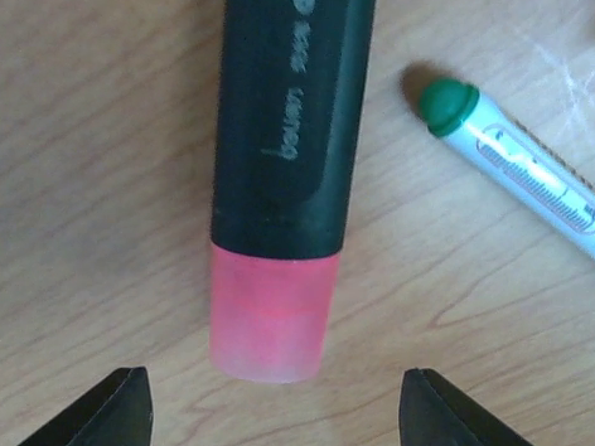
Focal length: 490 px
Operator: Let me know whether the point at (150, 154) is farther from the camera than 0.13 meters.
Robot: No.
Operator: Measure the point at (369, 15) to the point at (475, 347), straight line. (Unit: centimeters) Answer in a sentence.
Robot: The segment joining the point at (369, 15) and the point at (475, 347) has a length of 9.0 centimeters.
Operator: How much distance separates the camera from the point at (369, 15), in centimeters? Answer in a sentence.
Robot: From the lens, the point at (369, 15) is about 8.3 centimeters away.
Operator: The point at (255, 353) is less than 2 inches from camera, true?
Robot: No.
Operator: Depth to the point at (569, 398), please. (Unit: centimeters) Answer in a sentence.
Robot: From where the picture was taken, the point at (569, 398) is about 14.3 centimeters away.
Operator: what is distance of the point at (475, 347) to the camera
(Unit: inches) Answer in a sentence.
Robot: The depth of the point at (475, 347) is 5.2 inches.
